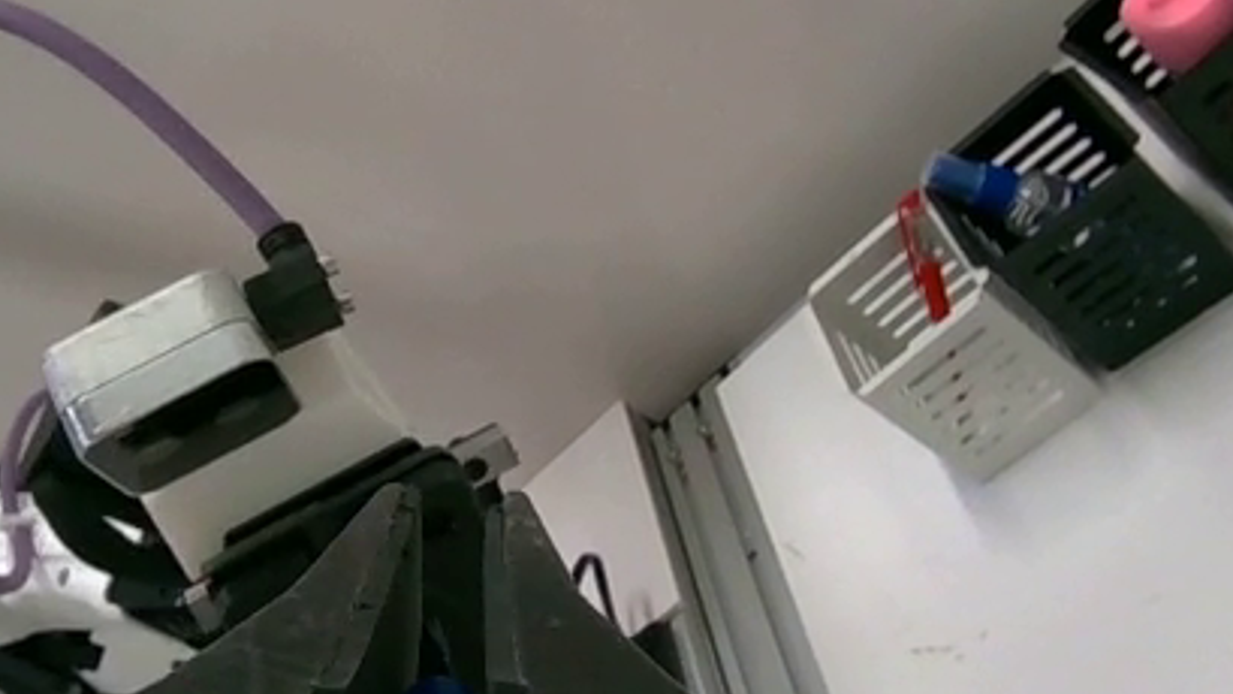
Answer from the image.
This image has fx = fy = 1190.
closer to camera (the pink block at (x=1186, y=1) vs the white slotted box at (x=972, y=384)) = pink block
